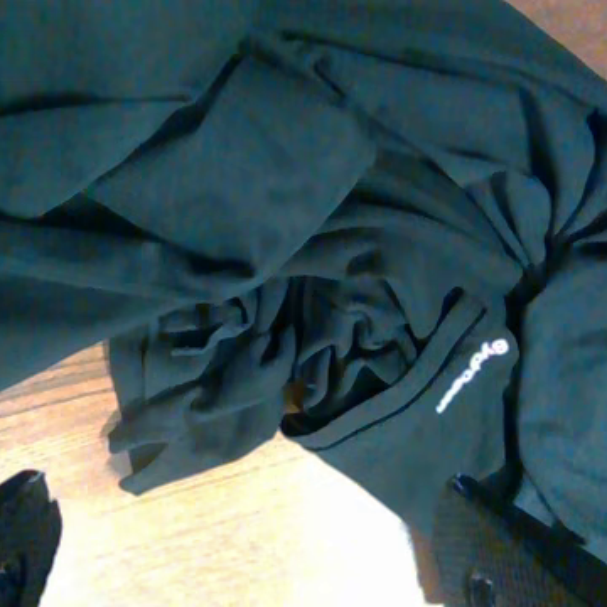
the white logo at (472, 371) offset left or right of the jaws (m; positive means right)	0.12
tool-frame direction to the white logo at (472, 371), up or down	down
